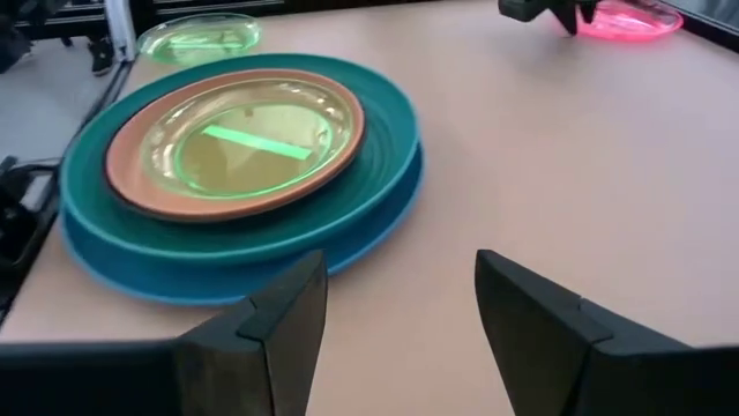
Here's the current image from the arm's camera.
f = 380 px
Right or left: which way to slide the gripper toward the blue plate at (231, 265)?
left

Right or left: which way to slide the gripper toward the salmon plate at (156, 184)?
left

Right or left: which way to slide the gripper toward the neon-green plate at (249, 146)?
left

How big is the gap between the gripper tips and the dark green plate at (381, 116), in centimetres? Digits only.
22.2

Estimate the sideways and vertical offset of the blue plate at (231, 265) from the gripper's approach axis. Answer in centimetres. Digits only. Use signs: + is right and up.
(-8.6, -4.3)

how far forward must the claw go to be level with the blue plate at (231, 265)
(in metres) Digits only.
0.082

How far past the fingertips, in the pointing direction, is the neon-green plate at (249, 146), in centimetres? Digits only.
19.6

